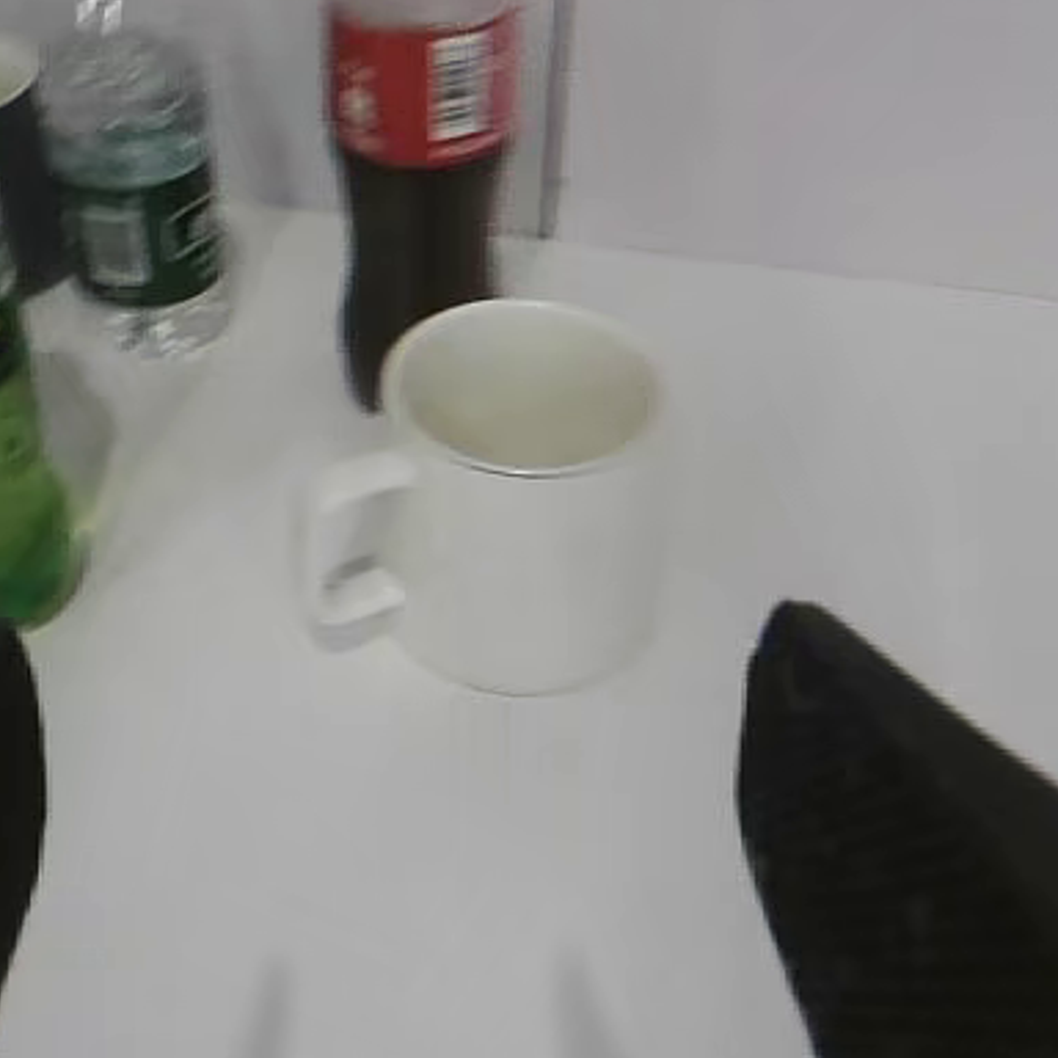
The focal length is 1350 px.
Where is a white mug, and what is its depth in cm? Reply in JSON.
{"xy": [511, 500], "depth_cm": 34.4}
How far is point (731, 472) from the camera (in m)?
0.437
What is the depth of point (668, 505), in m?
0.427
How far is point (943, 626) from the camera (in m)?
0.389
